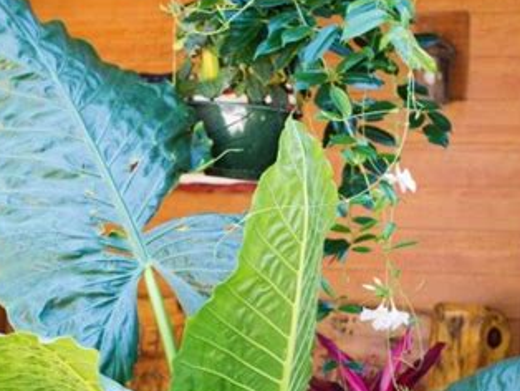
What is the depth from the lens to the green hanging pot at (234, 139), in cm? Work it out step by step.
Edge pixels: (194, 110), (290, 110)
Physical size across the view ≈ 19.5 cm
Apparent size = 290 − 194 = 96 px
Focal length ≈ 1640 px
Depth = focal length × physical size / apparent size = 1640 × 19.5 / 96 = 333.1 cm
